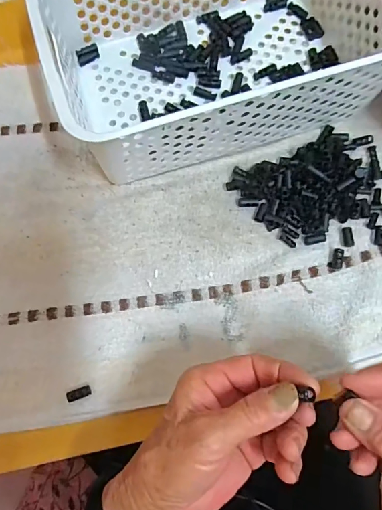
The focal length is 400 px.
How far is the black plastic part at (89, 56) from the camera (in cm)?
43.9
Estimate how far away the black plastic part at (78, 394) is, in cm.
34.9
